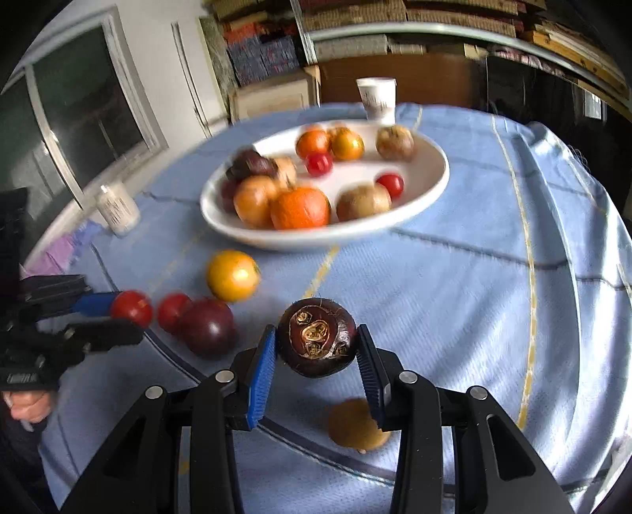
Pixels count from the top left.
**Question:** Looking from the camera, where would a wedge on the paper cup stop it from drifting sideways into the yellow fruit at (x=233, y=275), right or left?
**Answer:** left

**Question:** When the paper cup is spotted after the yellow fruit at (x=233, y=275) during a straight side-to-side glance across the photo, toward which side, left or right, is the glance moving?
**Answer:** right

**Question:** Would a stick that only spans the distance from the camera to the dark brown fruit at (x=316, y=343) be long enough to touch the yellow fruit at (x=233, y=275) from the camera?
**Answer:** no

